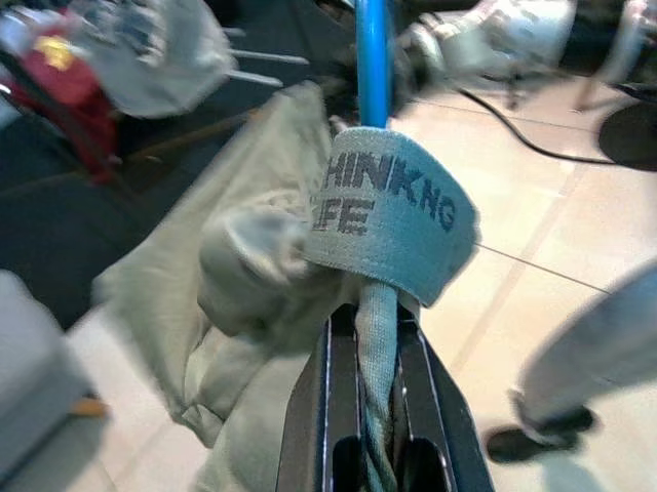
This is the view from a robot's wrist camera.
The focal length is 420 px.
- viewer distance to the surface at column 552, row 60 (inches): 13.5
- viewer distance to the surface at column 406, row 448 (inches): 2.7
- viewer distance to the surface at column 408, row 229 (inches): 3.6
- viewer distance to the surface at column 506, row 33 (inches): 13.3
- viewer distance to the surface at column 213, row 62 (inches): 39.4
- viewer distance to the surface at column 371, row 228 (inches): 3.6
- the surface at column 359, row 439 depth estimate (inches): 2.6
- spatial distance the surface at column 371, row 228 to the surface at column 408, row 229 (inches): 0.3
